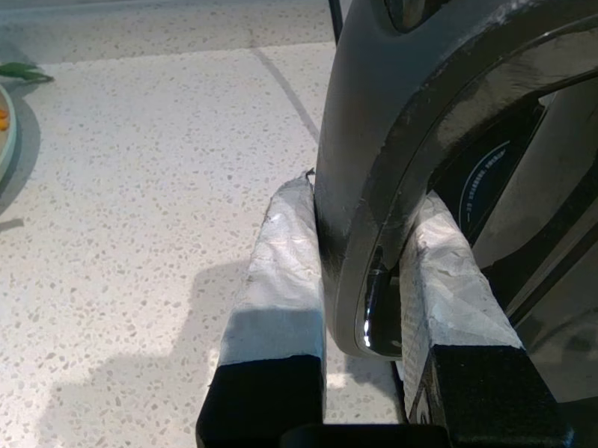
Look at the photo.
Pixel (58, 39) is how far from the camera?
about 42.3 centimetres

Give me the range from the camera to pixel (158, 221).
about 34.1 centimetres

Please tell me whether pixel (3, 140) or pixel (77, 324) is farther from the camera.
pixel (3, 140)

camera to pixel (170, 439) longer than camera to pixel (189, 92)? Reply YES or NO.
NO

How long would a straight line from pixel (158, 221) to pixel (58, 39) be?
about 21.2 centimetres

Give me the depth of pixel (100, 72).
about 43.2 centimetres

